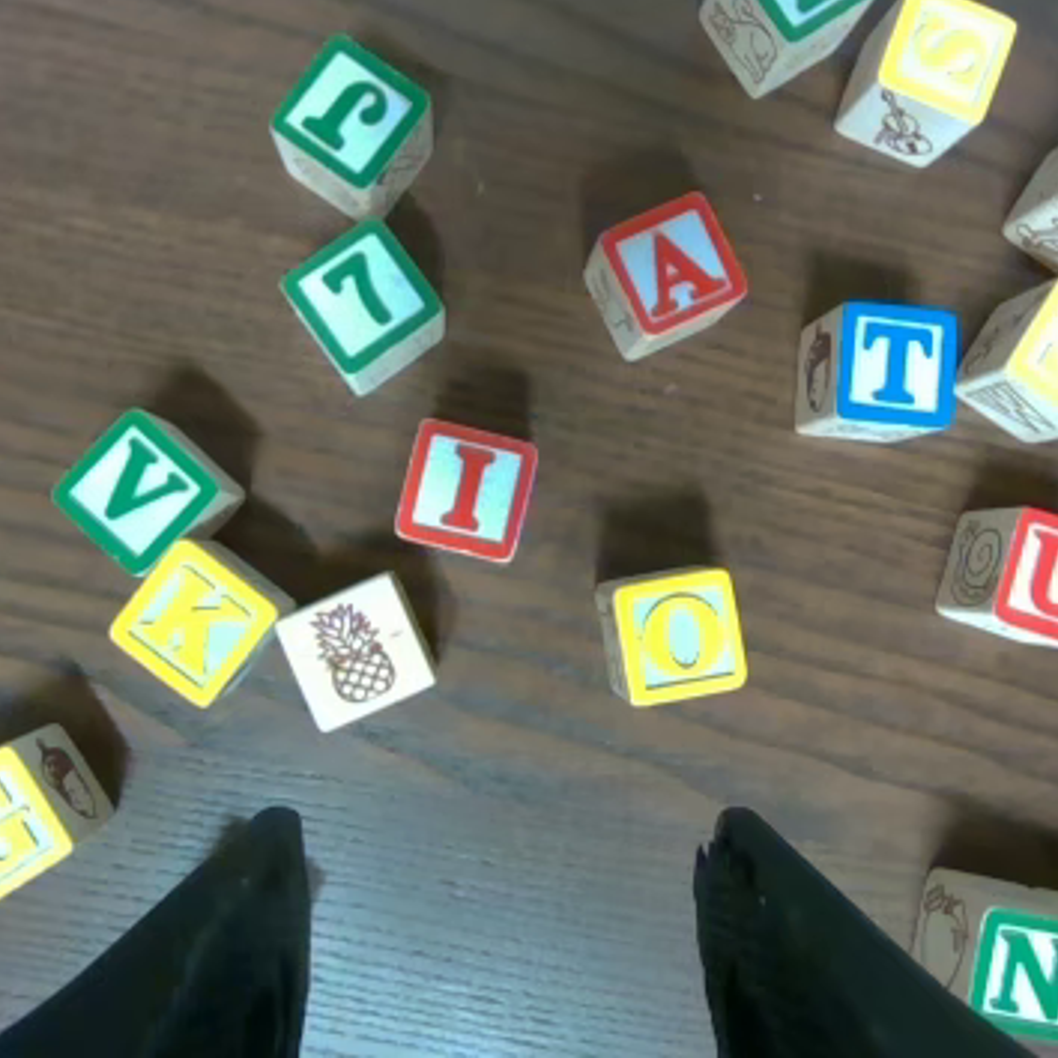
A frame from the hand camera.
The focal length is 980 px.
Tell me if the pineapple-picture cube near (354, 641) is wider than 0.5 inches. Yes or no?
Yes
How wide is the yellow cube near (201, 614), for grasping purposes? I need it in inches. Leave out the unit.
1.2
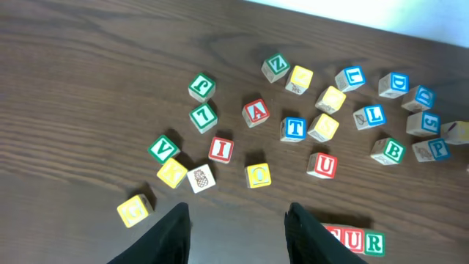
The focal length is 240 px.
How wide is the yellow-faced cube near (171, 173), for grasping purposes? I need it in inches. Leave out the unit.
1.2
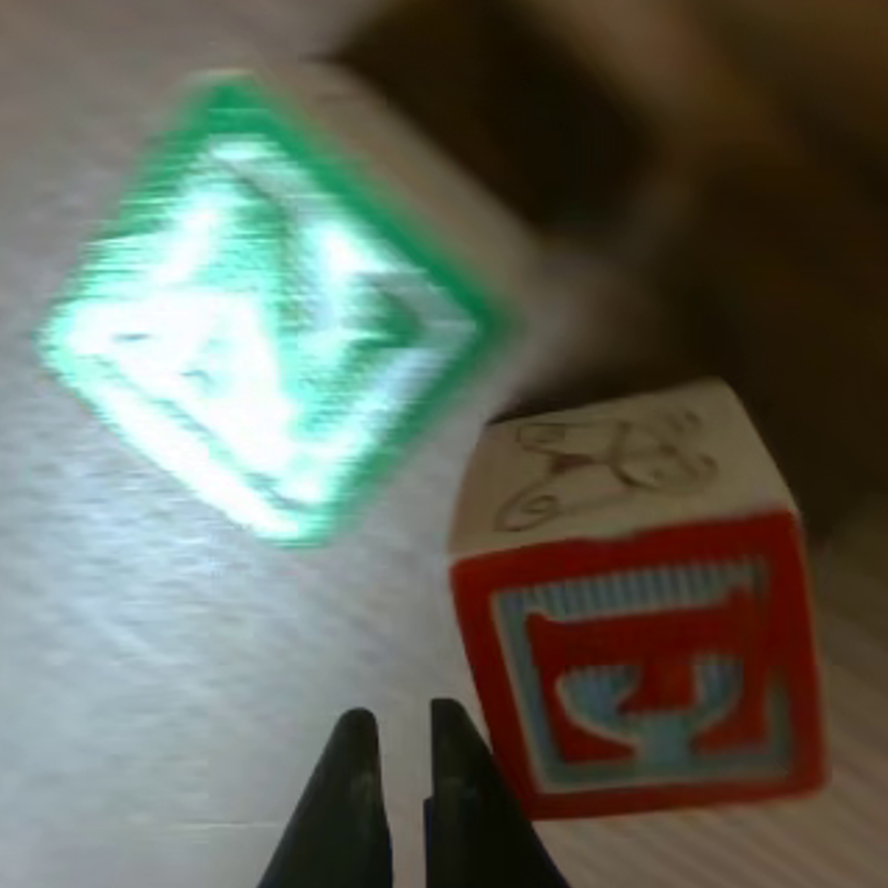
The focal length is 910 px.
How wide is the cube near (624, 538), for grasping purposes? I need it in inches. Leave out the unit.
1.1
